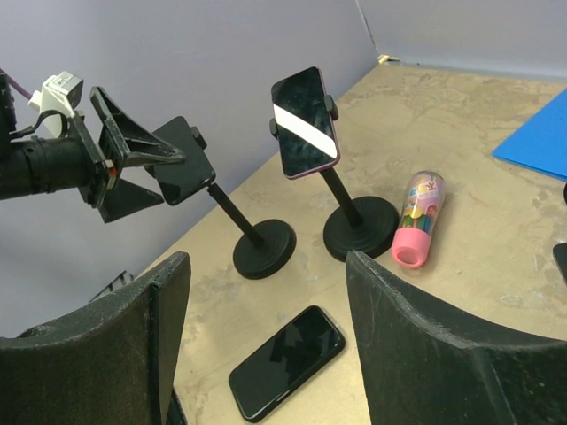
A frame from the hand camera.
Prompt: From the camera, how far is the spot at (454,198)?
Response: It's 0.517 m away.

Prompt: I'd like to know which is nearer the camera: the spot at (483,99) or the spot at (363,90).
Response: The spot at (483,99) is nearer the lens.

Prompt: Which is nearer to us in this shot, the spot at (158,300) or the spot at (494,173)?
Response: That would be the spot at (158,300).

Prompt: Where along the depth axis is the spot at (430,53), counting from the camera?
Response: Roughly 0.757 m from the viewpoint.

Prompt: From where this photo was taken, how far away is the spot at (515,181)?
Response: Close to 0.490 m.

